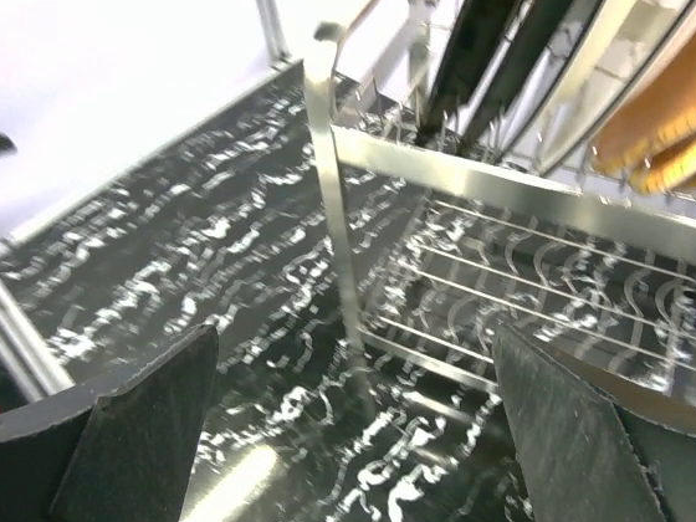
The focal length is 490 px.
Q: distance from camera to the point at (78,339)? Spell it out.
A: sixty-nine centimetres
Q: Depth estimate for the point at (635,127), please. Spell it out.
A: twenty-eight centimetres
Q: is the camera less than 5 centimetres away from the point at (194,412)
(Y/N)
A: N
